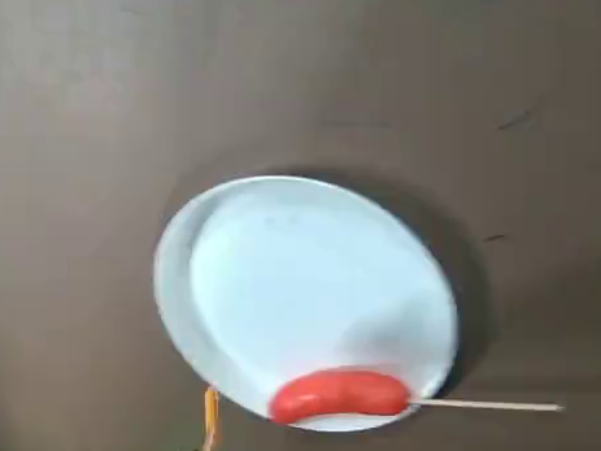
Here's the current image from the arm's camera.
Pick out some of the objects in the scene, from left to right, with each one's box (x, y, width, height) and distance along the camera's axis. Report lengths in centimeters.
1. white plate: [154, 175, 303, 257]; 31.3 cm
2. red sausage: [269, 369, 142, 55]; 31.4 cm

